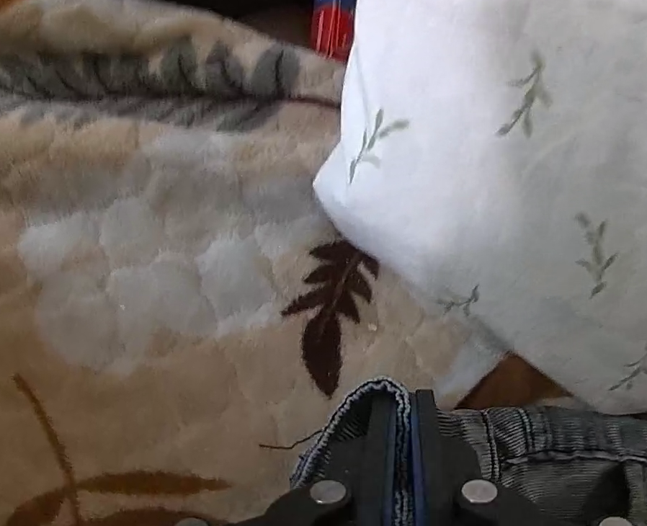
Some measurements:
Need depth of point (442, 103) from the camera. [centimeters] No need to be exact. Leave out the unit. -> 11
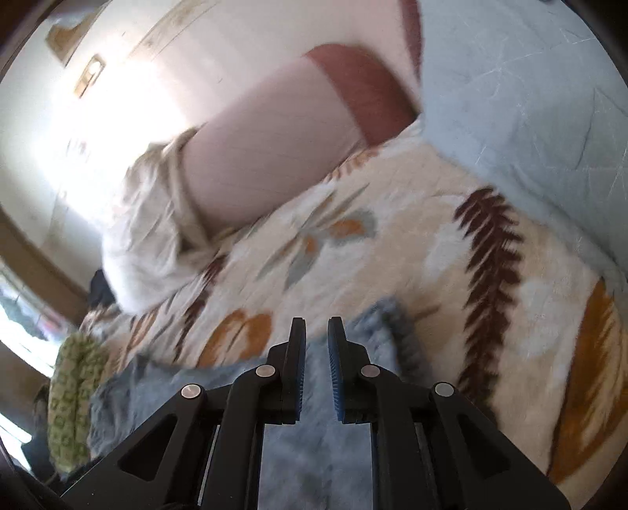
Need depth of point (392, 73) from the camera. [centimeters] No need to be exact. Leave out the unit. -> 31
